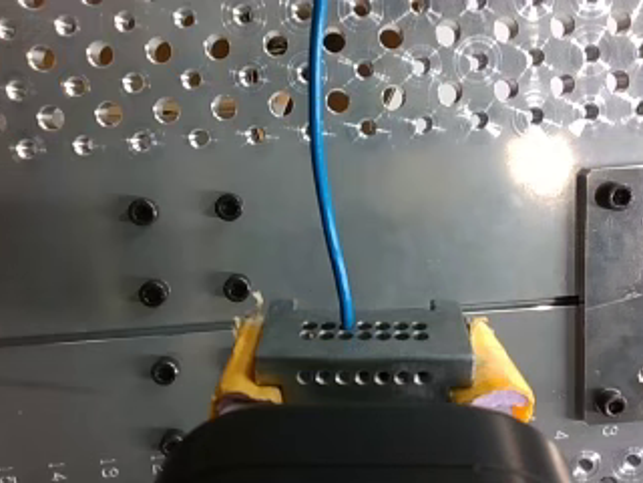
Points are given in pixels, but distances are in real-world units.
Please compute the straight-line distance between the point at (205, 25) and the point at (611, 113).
14.7 cm.

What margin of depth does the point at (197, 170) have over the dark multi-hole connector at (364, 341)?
10.6 cm.

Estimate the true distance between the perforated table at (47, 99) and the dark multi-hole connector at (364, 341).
16.0 cm.

